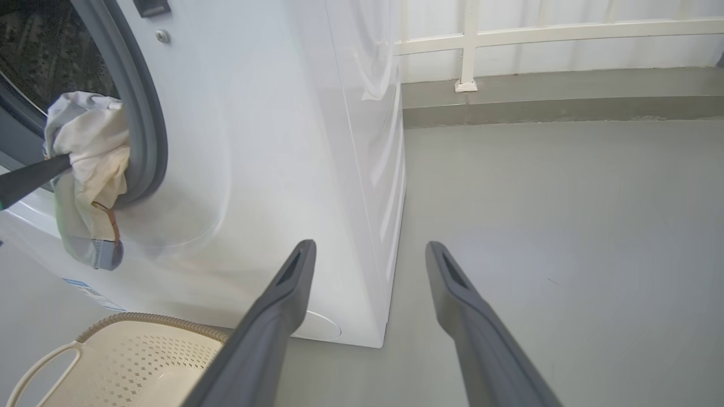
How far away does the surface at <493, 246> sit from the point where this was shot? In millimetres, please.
514 millimetres
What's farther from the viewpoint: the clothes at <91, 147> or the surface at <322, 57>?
the clothes at <91, 147>
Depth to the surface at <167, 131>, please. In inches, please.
8.6 inches
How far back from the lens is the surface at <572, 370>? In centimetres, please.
34.5 centimetres
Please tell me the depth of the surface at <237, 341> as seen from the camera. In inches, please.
2.4 inches
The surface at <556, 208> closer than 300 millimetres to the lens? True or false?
false
